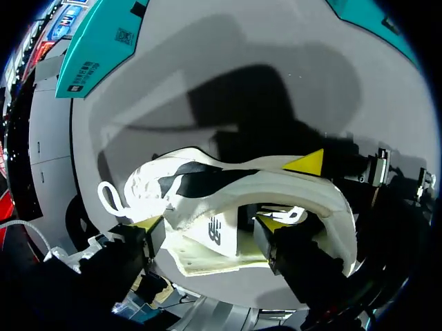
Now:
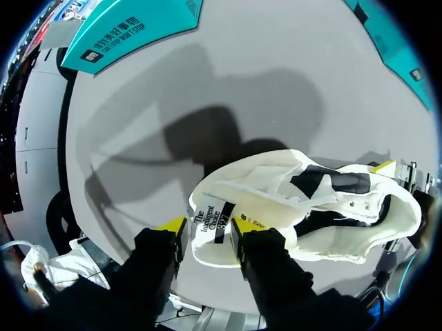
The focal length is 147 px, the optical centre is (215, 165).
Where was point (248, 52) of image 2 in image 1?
[161, 66]
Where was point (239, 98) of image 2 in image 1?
[155, 111]
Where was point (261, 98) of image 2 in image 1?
[168, 107]
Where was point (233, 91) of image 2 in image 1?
[152, 106]
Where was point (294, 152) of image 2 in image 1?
[188, 150]
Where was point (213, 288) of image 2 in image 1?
[175, 267]
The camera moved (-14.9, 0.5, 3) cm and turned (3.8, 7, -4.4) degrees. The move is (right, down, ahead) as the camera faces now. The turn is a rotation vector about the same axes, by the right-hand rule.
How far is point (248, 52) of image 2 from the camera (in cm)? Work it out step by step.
In image 1: (161, 66)
Lens distortion: too large to triangulate
Depth by eye ≈ 16.2 cm
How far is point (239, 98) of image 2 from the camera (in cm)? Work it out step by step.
In image 1: (155, 111)
Lens distortion: too large to triangulate
Depth by eye ≈ 17.6 cm
